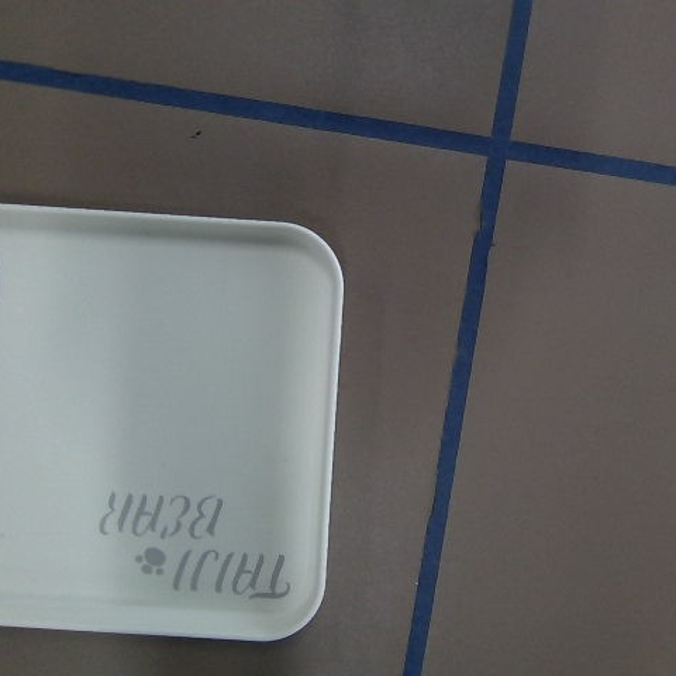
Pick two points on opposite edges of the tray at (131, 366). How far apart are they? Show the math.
Actual span ≈ 22.6 cm
Opposite edges: (110, 630), (135, 214)
Span in pixels = √((135 - 110)² + (630 - 214)²) = 417 px
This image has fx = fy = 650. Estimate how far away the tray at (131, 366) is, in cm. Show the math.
Distance from the camera = focal length · actual span / span in pixels = 650 · 22.6 / 417 = 35.2 cm
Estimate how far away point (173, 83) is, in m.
0.342
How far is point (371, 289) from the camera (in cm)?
35.1
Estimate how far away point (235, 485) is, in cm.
35.5
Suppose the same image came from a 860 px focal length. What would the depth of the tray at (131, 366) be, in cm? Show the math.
Distance from the camera = focal length · actual span / span in pixels = 860 · 22.6 / 417 = 46.6 cm
